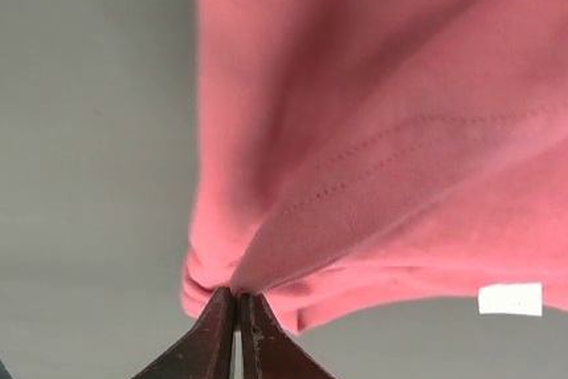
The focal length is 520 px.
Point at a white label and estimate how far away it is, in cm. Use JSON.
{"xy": [499, 297], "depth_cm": 21.4}
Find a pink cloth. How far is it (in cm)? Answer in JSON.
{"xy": [438, 85], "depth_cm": 13.1}
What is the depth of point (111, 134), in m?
0.165
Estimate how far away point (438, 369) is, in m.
0.307
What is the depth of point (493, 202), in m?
0.164
